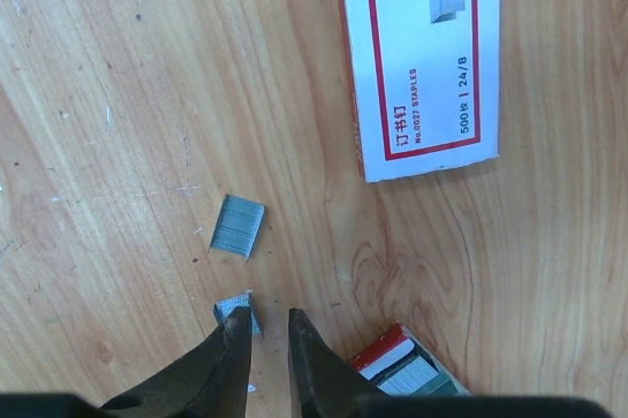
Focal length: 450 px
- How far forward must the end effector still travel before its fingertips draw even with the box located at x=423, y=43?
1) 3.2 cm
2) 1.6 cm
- 1
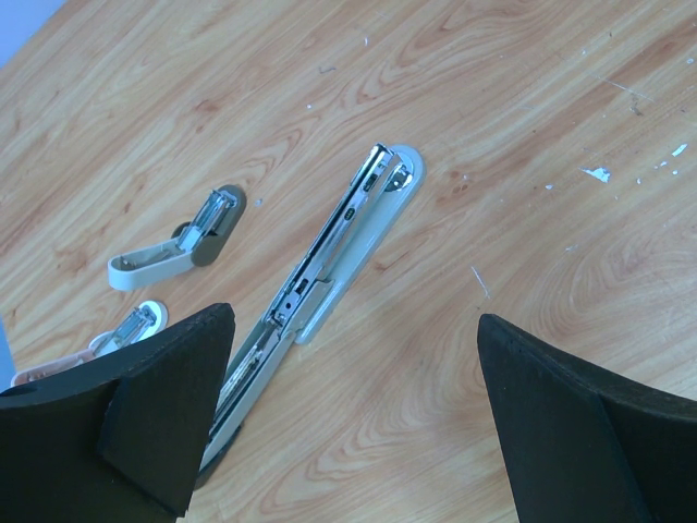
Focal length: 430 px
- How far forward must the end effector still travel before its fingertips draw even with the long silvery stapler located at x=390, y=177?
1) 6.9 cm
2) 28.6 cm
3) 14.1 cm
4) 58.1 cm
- 3
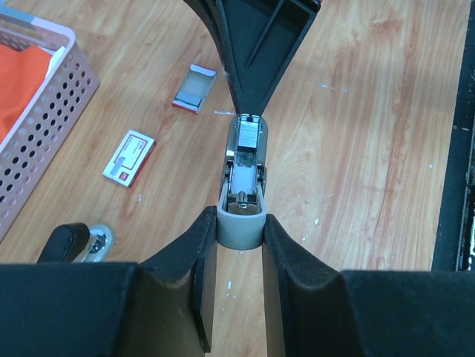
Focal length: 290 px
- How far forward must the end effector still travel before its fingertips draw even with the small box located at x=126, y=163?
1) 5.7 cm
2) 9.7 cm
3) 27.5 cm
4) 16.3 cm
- 4
